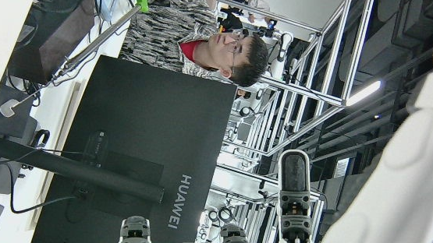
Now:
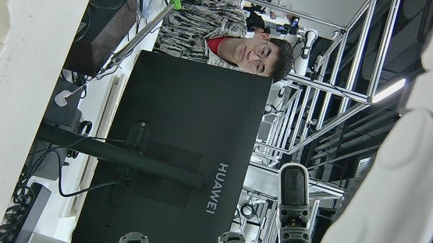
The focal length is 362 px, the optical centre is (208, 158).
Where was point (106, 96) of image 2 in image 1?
[67, 102]
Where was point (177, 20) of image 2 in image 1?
[148, 25]
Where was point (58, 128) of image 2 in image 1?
[6, 140]
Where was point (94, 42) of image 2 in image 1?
[42, 47]
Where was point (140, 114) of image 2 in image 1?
[97, 123]
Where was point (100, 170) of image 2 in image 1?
[56, 184]
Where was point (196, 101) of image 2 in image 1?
[158, 109]
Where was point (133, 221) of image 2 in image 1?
[91, 237]
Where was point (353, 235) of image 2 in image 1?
on the gripper
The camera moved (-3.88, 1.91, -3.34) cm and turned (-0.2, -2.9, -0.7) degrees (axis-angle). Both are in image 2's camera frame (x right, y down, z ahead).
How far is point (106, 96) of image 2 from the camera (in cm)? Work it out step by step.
In image 1: (67, 102)
Lens distortion: small
Without the rotation = (67, 102) rotated by (0.2, 2.9, 0.7) degrees = (88, 100)
Shift in x = 88 - 106 = -18 px
Pixels from centre = 88 - 208 = -120 px
Depth = (focal length * move right - pixels from centre * move ahead) / shift = (362 * (-3.88) - (-120) * (-3.34)) / (-18) = (-1404.56 - 400.8) / (-18) = -1805.36 / (-18) = 100.3 cm
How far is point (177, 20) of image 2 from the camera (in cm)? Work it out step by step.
In image 1: (148, 25)
Lens distortion: small
Without the rotation = (148, 25) rotated by (0.2, 2.9, 0.7) degrees = (168, 24)
Shift in x = 168 - 177 = -9 px, too small to triangulate
Depth: about 154.4 cm
